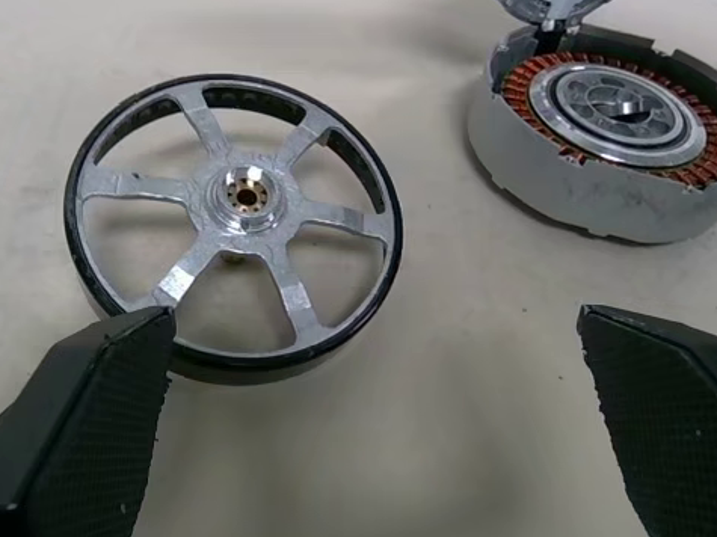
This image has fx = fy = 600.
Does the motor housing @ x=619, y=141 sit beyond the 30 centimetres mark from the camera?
No
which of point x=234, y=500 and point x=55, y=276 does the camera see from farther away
Point x=55, y=276
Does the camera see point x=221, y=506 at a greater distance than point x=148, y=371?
Yes
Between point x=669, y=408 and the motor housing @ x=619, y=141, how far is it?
About 12.7 centimetres
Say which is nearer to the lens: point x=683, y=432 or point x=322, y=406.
Point x=683, y=432
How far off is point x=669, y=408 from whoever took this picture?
About 7.9 centimetres
